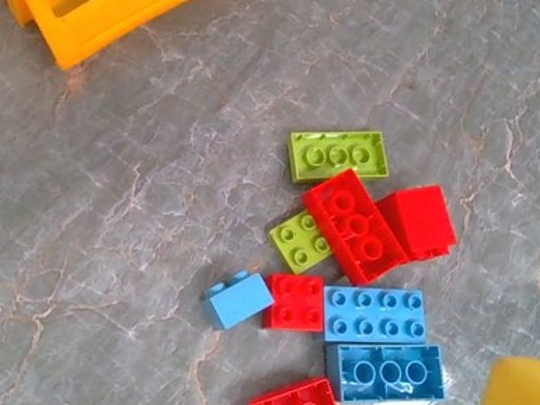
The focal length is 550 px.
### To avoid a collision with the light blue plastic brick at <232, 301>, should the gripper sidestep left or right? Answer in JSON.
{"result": "left"}

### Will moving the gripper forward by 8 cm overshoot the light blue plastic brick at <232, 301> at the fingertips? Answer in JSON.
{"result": false}

